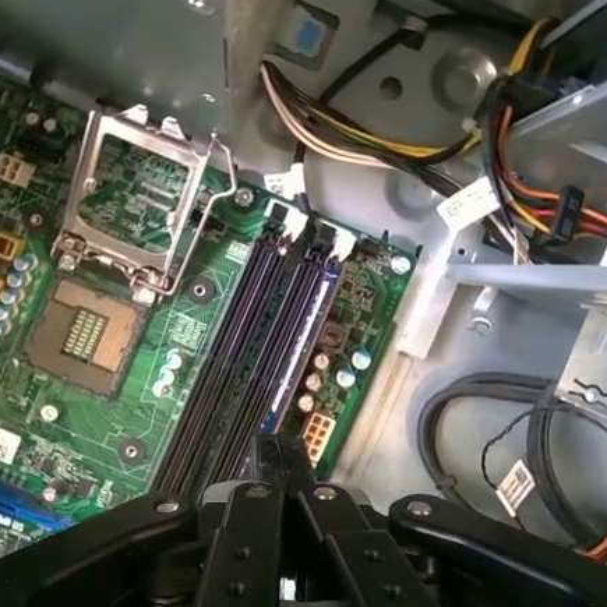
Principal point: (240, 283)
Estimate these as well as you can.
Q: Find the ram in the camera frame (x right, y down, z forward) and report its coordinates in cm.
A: 2.4, 2.1, 22.8
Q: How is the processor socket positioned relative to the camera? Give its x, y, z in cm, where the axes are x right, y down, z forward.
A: -6.2, 2.4, 23.2
